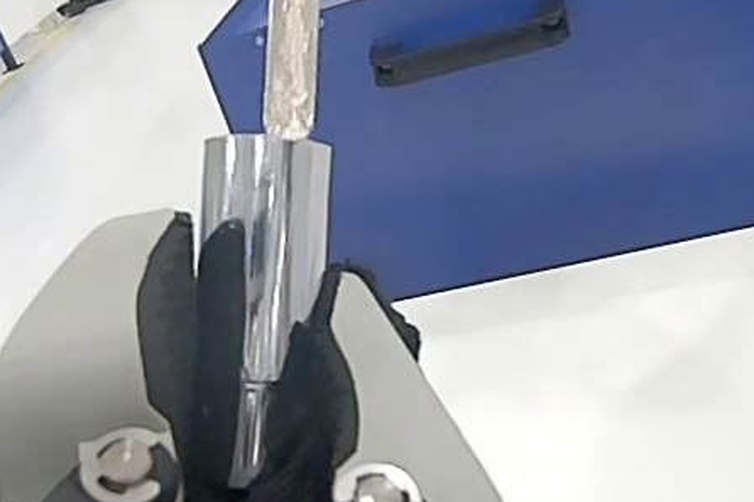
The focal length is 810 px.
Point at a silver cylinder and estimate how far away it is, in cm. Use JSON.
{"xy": [276, 186], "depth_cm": 11.6}
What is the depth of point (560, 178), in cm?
63.1
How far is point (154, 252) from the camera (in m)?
0.115
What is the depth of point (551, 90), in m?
0.598
